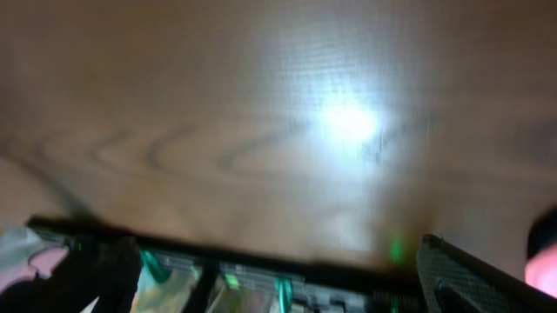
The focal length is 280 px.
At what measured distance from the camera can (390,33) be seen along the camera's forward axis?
0.524ft

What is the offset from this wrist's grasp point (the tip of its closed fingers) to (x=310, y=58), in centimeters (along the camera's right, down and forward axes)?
(2.3, -9.8, 8.9)

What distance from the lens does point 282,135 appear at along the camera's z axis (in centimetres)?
23.2

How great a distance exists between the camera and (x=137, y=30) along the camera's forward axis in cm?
21.2

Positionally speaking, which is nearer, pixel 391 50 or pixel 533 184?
pixel 391 50

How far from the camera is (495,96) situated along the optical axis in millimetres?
162

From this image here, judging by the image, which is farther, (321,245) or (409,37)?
(321,245)

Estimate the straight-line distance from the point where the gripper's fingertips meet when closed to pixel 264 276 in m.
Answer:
0.30

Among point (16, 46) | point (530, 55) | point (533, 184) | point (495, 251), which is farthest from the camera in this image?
point (16, 46)

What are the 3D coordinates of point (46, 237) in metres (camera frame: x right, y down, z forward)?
(-0.443, 0.159, 0.540)

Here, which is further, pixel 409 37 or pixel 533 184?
pixel 533 184

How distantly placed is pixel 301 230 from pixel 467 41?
0.23 m

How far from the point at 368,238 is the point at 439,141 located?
0.13 metres

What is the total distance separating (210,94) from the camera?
9.01 inches

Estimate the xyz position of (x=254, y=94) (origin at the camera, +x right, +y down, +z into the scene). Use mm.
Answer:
(-16, -46, 215)

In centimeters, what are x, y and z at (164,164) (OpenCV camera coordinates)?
(-12.3, 1.0, 31.1)

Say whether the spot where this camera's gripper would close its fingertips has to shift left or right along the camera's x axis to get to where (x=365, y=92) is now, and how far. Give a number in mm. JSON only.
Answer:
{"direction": "right", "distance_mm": 59}

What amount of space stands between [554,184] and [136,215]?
45.8cm

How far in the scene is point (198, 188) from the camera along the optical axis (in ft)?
1.05

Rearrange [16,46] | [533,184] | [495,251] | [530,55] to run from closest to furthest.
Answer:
[530,55]
[533,184]
[495,251]
[16,46]

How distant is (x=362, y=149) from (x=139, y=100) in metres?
0.20

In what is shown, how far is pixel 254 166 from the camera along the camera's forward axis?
267 millimetres

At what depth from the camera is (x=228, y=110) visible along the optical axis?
9.21 inches

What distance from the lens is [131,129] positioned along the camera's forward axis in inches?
11.44

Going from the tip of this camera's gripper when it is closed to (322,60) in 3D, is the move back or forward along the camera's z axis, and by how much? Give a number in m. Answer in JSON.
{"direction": "forward", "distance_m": 0.087}

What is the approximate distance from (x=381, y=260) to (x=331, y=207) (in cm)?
8.9

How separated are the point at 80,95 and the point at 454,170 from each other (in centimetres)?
34.2
